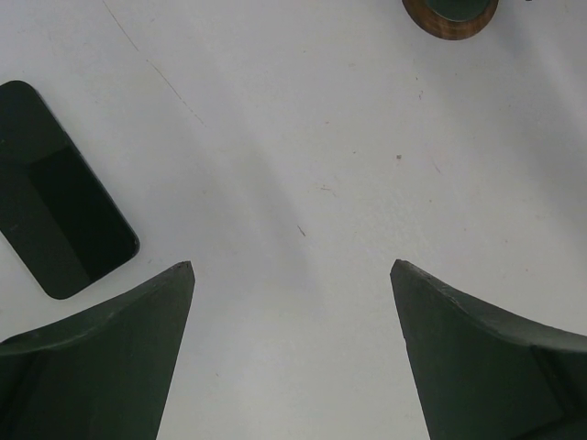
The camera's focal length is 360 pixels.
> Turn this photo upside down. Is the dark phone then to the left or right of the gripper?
Right.
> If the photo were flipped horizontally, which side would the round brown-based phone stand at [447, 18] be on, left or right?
Left.
